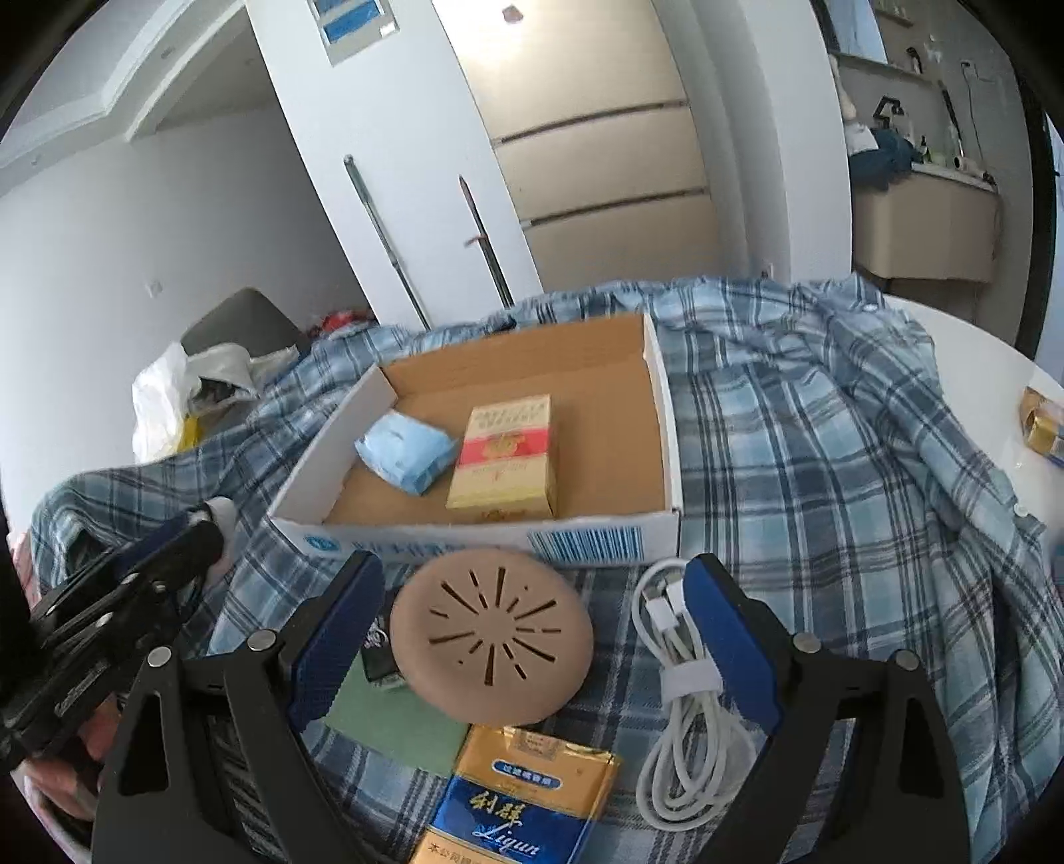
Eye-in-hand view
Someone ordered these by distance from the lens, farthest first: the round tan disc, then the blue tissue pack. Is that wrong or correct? wrong
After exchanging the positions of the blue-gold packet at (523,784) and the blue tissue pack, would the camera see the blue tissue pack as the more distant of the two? no
